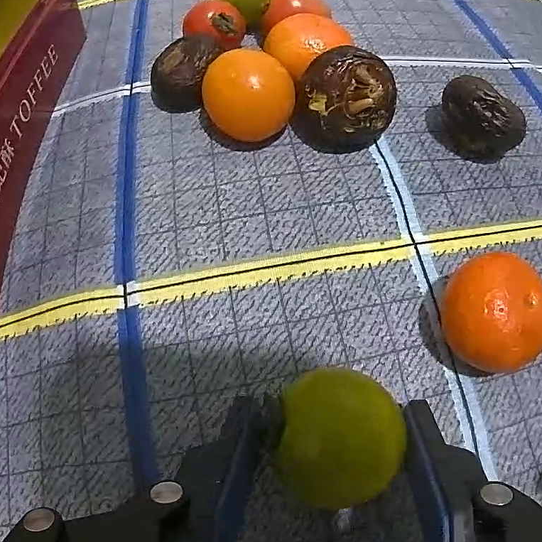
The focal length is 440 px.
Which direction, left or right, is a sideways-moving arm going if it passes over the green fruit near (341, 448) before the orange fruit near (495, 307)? right
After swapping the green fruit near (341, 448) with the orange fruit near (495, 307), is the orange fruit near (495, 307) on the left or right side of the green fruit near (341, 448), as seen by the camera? left
